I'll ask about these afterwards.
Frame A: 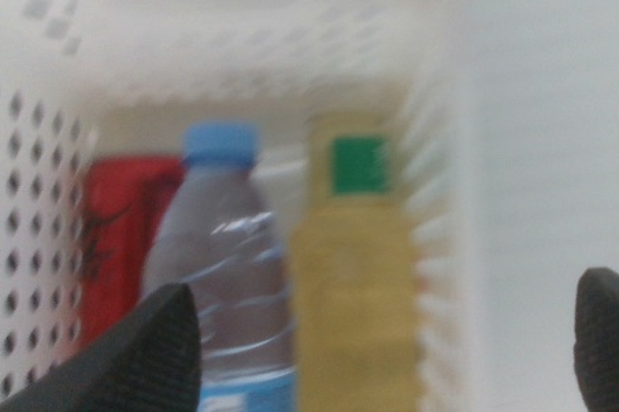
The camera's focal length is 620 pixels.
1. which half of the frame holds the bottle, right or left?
left
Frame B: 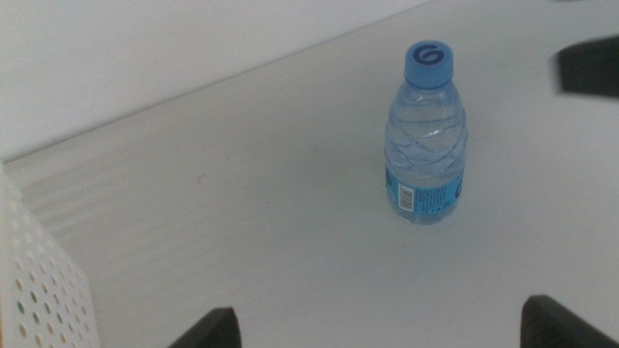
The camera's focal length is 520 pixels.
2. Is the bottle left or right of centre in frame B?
right
